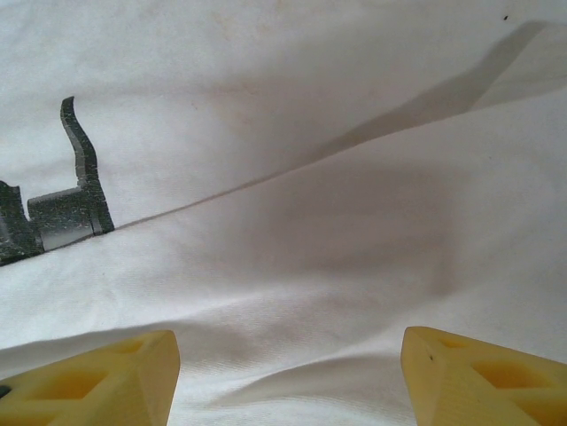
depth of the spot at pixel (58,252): 16.2 centimetres.
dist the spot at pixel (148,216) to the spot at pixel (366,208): 9.2 centimetres.
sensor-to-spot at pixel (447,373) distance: 6.9 centimetres.
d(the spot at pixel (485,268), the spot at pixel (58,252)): 18.2 centimetres.
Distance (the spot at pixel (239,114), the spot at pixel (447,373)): 11.1 centimetres.
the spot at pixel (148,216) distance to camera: 15.0 centimetres.
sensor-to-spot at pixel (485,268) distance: 12.0 centimetres.
